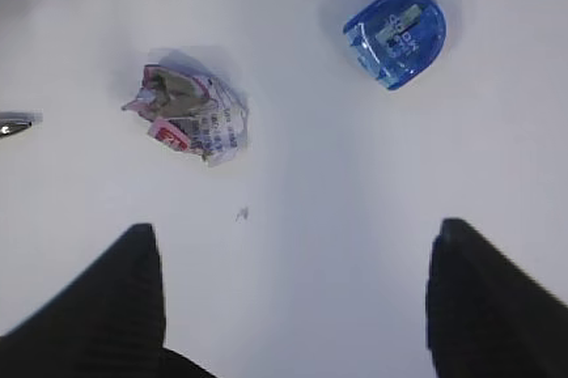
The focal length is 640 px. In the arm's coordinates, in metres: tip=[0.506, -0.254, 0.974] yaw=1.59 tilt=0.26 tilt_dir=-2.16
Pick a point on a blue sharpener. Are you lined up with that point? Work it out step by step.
Blue sharpener: pixel (398, 35)
Spot straight below the gripper: (365, 60)
Error right in the image ≈ 0.013 m
Error up in the image ≈ 0.011 m
Image right, in the arm's axes = (cos(yaw), sin(yaw)) = (cos(1.59), sin(1.59)) = (-0.019, 1.000)
Image up, in the arm's axes = (-sin(yaw), cos(yaw)) = (-1.000, -0.019)
Move = error right × image right + error up × image up = 0.013 × (-0.019, 1.000) + 0.011 × (-1.000, -0.019) = (-0.011, 0.013) m
New position = tip + move = (0.506, -0.254) + (-0.011, 0.013) = (0.495, -0.241) m
Distance to move = √((-0.011)² + 0.013²) = 0.017 m
Lined up (within 0.02 m)? 0.017 < 0.02, so yes
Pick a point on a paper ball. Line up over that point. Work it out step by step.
Paper ball: pixel (187, 111)
Spot straight below the gripper: (365, 60)
Error right in the image ≈ -0.079 m
Error up in the image ≈ -0.026 m
Image right, in the arm's axes = (cos(yaw), sin(yaw)) = (cos(1.59), sin(1.59)) = (-0.019, 1.000)
Image up, in the arm's axes = (-sin(yaw), cos(yaw)) = (-1.000, -0.019)
Move = error right × image right + error up × image up = -0.079 × (-0.019, 1.000) + (-0.026) × (-1.000, -0.019) = (0.028, -0.079) m
New position = tip + move = (0.506, -0.254) + (0.028, -0.079) = (0.534, -0.333) m
Distance to move = √(0.028² + (-0.079)²) = 0.084 m
Lined up before moving (within 0.02 m)? 0.084 ≥ 0.02, so no
